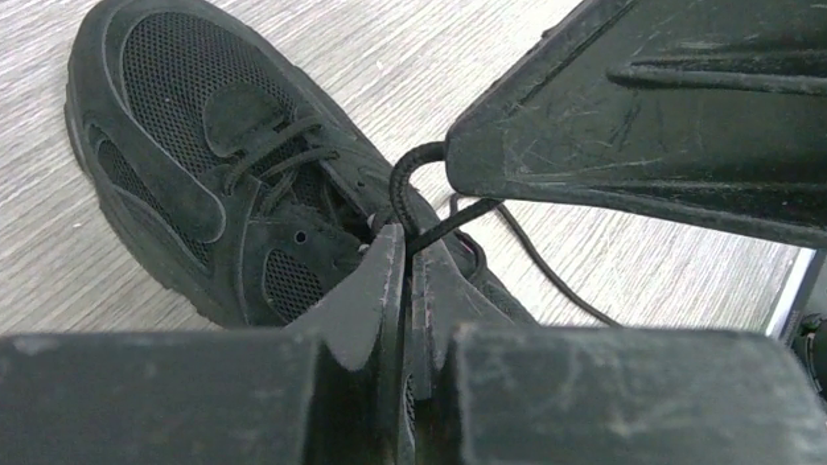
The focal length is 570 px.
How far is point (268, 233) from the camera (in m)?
0.187
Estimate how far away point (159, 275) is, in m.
0.225
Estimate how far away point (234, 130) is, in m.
0.198
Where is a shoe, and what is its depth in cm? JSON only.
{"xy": [235, 168], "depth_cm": 19.0}
